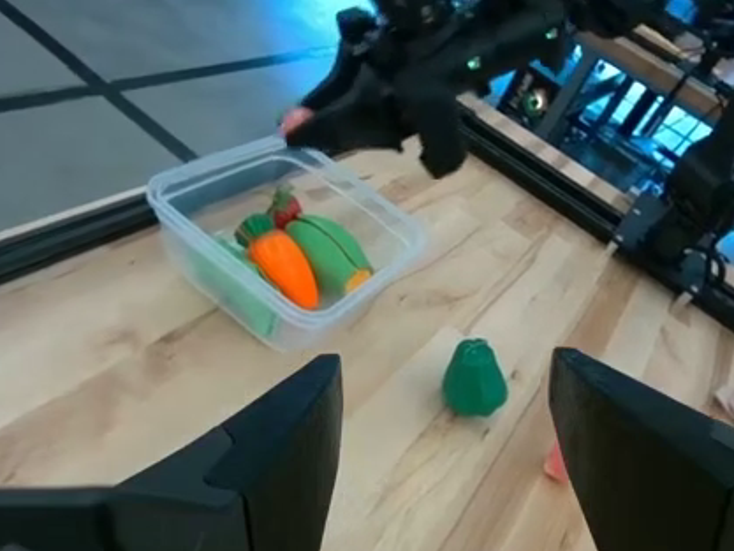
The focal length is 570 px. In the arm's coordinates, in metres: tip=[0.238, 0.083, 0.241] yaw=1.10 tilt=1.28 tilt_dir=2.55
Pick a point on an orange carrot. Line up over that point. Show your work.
Orange carrot: at (284, 270)
Going straight down, the gripper lands: below the image
Error right in the image ≈ -0.014 m
Error up in the image ≈ 0.273 m
Image right, in the arm's axes = (cos(yaw), sin(yaw)) = (cos(1.10), sin(1.10)) = (0.454, 0.891)
Image up, in the arm's axes = (-sin(yaw), cos(yaw)) = (-0.891, 0.454)
Move = error right * image right + error up * image up = -0.014 * (0.454, 0.891) + 0.273 * (-0.891, 0.454) = (-0.250, 0.111) m
New position = tip + move = (0.238, 0.083) + (-0.250, 0.111) = (-0.012, 0.194) m
Distance to move = sqrt((-0.250)^2 + 0.111^2) = 0.274 m
Lined up before the move (within 0.02 m)? 0.274 >= 0.02, so no
